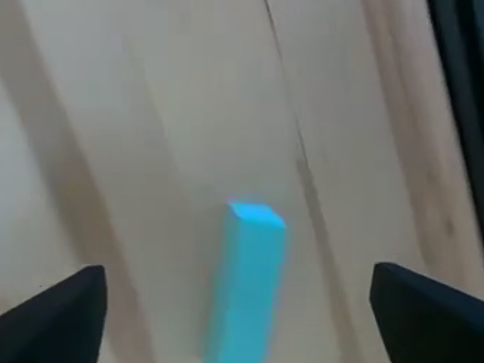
Query: Going 2 cm along the direction the fingers point: short of the cyan block located at x=250, y=271 still?
Result: Yes.
Query: Is the cyan block located at x=250, y=271 on the gripper's line, within 4 cm?
Result: Yes.
